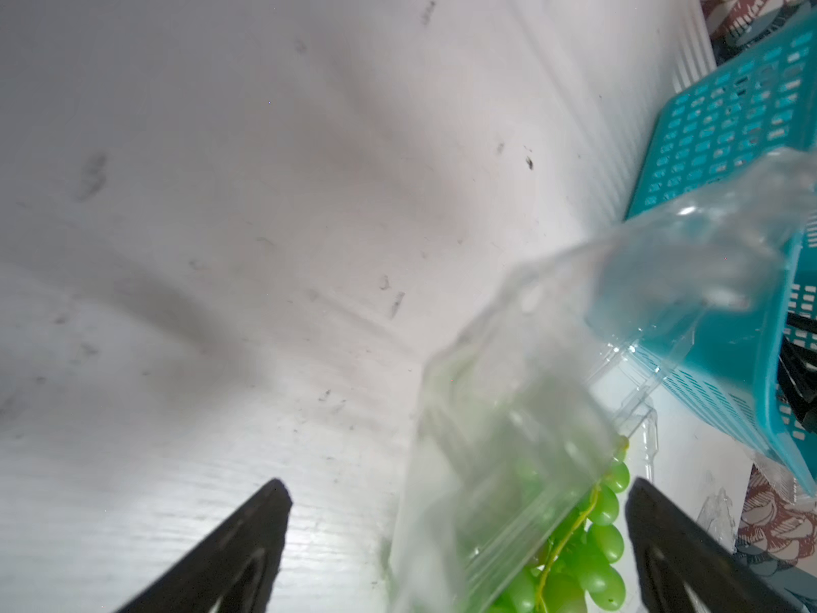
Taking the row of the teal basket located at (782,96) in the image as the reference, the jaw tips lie below it.
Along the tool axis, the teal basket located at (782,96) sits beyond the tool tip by 0.163 m.
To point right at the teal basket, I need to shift 0.188 m right and 0.096 m up.
